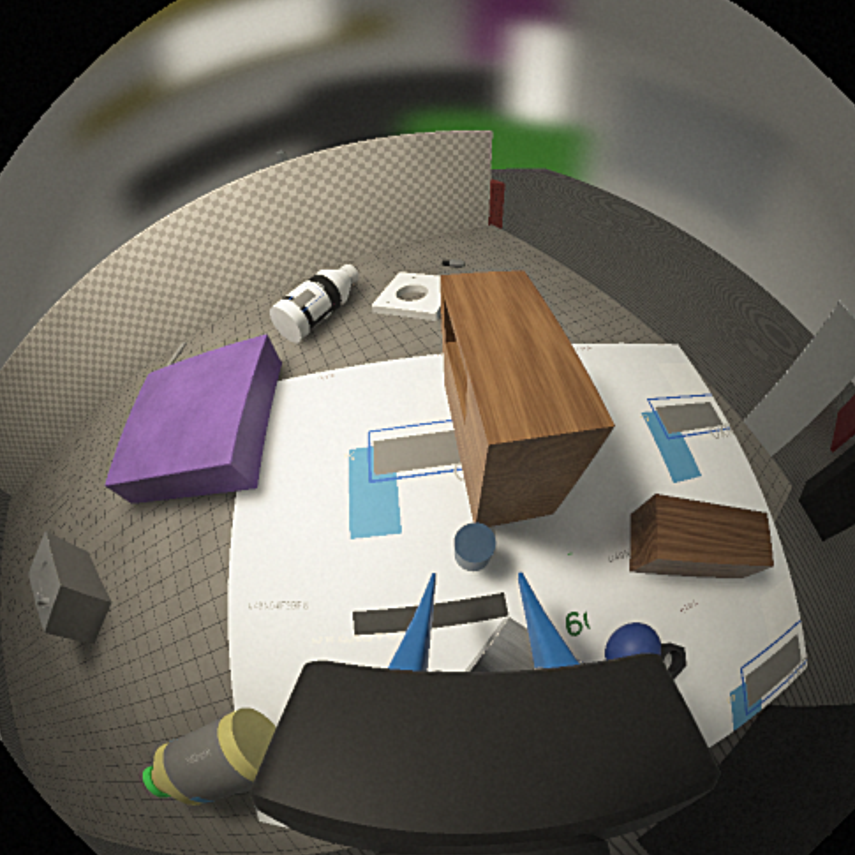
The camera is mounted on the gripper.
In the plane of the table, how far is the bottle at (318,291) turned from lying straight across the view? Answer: 59°
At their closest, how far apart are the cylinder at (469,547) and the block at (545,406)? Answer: 5 millimetres
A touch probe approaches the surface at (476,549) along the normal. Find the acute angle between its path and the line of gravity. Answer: 1°
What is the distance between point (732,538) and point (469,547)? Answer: 204 millimetres
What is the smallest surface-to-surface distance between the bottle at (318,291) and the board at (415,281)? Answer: 37 millimetres
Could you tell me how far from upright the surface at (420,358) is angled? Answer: 87°
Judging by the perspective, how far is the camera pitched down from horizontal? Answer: 55°
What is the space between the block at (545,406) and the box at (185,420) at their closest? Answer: 179 millimetres
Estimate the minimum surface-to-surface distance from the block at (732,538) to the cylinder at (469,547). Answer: 110 millimetres
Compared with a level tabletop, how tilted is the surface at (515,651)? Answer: 0°
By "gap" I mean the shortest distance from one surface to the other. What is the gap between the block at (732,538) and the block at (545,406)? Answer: 67 millimetres
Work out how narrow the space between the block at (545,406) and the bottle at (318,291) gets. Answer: 177 millimetres
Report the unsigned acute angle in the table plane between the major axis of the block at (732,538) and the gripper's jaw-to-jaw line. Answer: 11°
